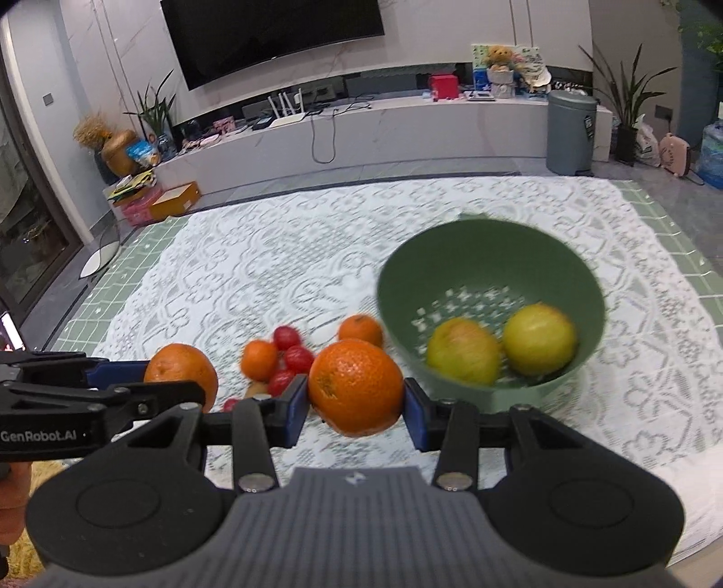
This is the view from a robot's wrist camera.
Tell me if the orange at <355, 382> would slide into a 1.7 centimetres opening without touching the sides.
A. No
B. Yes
A.
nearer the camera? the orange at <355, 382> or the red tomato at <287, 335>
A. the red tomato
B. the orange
B.
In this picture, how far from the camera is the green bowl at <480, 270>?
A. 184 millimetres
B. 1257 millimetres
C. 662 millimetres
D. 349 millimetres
D.
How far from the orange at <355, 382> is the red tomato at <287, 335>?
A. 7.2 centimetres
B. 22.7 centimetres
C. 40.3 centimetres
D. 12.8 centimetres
B.
